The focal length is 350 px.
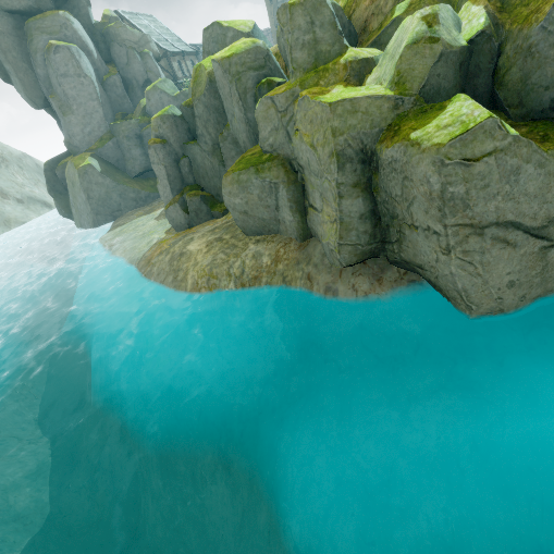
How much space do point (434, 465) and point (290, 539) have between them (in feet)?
14.3

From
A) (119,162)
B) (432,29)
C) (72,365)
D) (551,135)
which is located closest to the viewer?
(551,135)

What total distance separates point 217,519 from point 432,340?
1006 centimetres

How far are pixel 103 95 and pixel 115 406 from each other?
30.3 m

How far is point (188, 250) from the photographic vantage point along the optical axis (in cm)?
1537

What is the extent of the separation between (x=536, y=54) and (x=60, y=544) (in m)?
22.6

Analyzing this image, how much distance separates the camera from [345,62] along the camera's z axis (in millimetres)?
9505

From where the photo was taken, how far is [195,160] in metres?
18.5

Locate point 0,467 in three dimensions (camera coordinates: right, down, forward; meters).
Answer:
(-12.12, 8.41, 15.98)

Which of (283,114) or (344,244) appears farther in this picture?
(283,114)

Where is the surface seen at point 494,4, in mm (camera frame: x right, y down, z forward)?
(5242, -6528, 8146)

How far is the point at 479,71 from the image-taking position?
7.95m

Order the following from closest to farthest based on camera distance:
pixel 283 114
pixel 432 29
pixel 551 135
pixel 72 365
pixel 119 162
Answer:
1. pixel 551 135
2. pixel 432 29
3. pixel 283 114
4. pixel 72 365
5. pixel 119 162

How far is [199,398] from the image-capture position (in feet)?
41.5

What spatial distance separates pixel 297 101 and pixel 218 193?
925cm

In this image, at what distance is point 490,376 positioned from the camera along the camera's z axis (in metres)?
7.43

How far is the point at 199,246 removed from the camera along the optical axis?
49.6 ft

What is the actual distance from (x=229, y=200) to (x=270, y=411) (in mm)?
7605

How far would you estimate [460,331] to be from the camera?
833 cm

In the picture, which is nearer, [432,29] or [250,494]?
[432,29]

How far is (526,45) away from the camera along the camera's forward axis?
7.43m

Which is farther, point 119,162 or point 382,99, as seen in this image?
point 119,162

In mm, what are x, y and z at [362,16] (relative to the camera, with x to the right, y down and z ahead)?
(3017, -9022, 12036)
